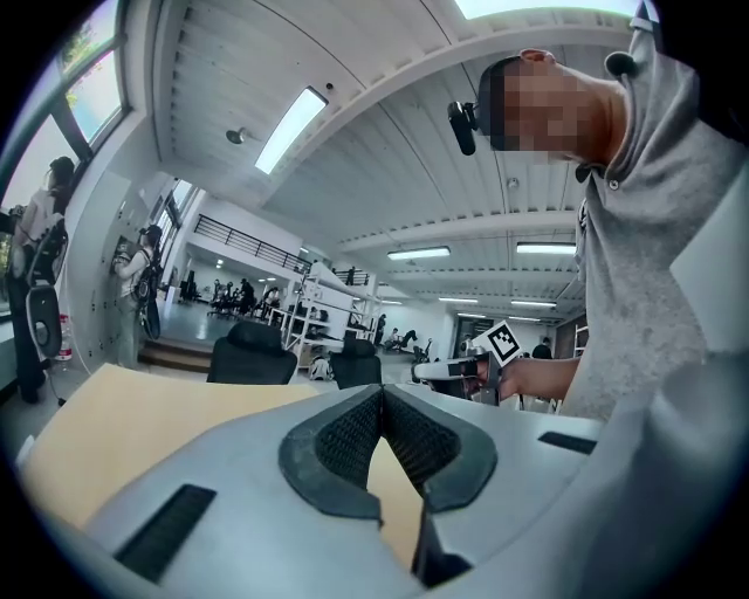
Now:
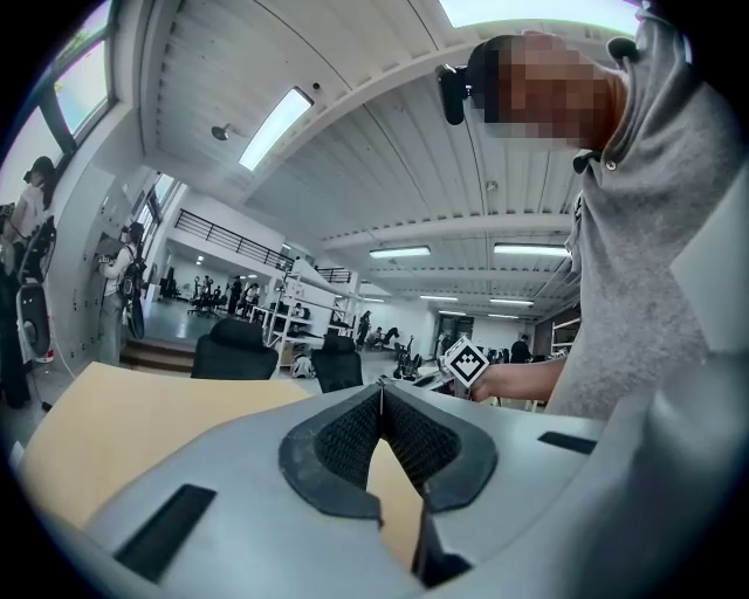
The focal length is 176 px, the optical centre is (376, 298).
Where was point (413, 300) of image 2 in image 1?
[432, 302]
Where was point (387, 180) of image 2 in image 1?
[405, 180]
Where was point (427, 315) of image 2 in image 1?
[446, 317]
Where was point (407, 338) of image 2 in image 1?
[425, 341]
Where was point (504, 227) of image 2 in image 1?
[526, 226]
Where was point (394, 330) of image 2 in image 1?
[412, 333]
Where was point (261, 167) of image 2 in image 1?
[277, 171]
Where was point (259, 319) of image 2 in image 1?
[277, 321]
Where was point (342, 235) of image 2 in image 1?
[359, 237]
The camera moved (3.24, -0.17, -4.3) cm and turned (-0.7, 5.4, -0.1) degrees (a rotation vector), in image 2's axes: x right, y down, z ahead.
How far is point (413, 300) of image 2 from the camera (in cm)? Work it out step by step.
In image 1: (432, 302)
Lens distortion: small
Without the rotation = (432, 302) rotated by (0.7, -5.4, 0.1) degrees = (414, 300)
Shift in x = 414 - 413 = 1 px, too small to triangulate
Depth by eye: about 474.6 cm
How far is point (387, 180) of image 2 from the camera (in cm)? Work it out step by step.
In image 1: (405, 180)
Lens distortion: too large to triangulate
Depth by eye: about 192.4 cm
